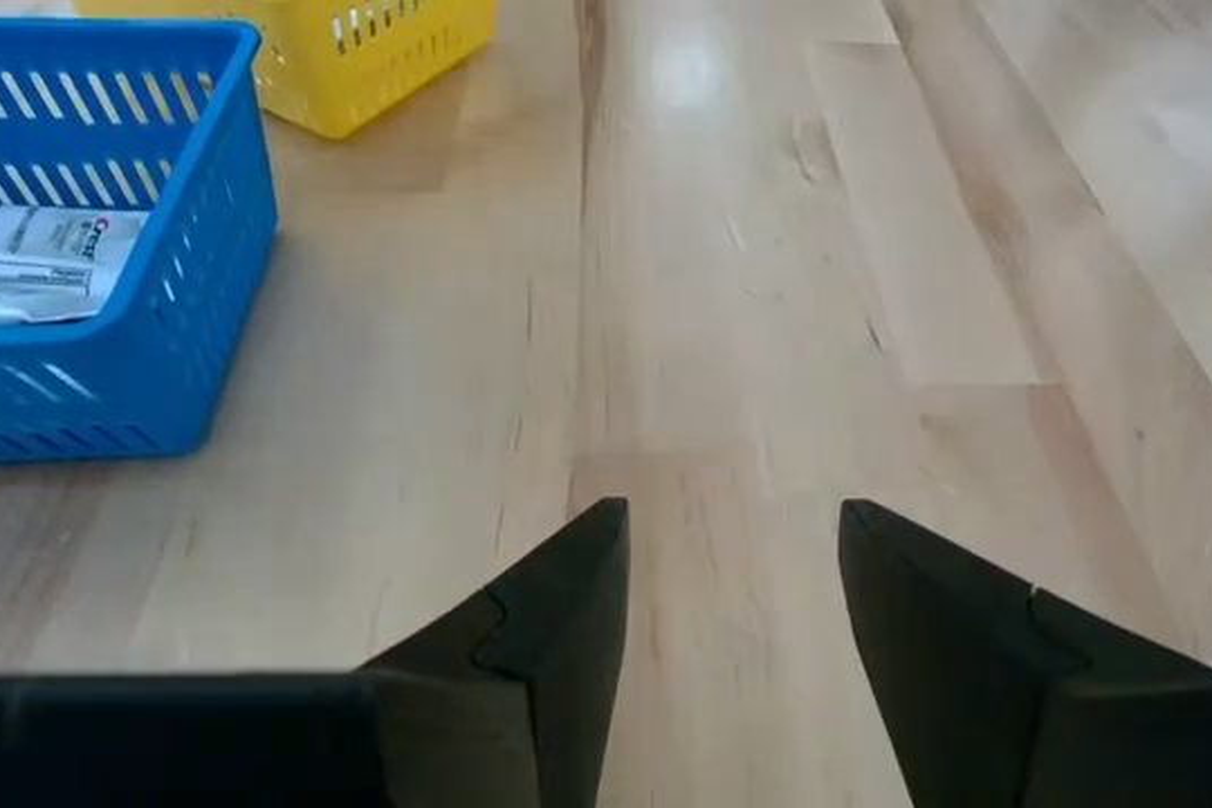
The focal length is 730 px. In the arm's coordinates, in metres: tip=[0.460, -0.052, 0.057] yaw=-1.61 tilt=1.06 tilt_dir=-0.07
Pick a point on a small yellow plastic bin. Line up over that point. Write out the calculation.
Small yellow plastic bin: at (349, 54)
Going straight down, the gripper lands at: (708, 679)
Error right in the image ~ -0.116 m
Error up in the image ~ 0.184 m
Image right, in the arm's axes = (cos(yaw), sin(yaw)) = (cos(-1.61), sin(-1.61)) = (-0.039, -0.999)
Image up, in the arm's axes = (-sin(yaw), cos(yaw)) = (0.999, -0.039)
Move = error right * image right + error up * image up = -0.116 * (-0.039, -0.999) + 0.184 * (0.999, -0.039) = (0.188, 0.109) m
Target = tip + move = (0.460, -0.052) + (0.188, 0.109) = (0.648, 0.057) m
Distance to move = sqrt(0.188**2 + 0.109**2) = 0.217 m
Lined up to begin with (within 0.02 m)? 0.217 >= 0.02, so no
